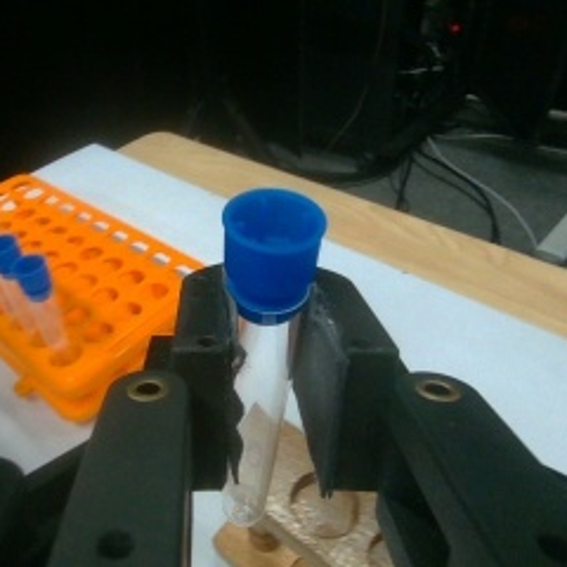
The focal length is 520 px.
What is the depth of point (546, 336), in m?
0.32
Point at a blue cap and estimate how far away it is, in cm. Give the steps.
Position in the image: (272, 218)
Edge pixels: (274, 190), (274, 322)
Span in pixels = 322 - 190 = 132 px
Physical span ≈ 2.0 cm
Distance from the camera = focal length × physical span / span in pixels = 520 × 2.0 / 132 = 7.9 cm
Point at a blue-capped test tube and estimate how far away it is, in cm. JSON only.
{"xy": [43, 313], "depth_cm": 25.4}
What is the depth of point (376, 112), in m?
1.50
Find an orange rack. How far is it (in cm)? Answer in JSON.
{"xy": [119, 270], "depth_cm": 34.1}
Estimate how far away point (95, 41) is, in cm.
133.1
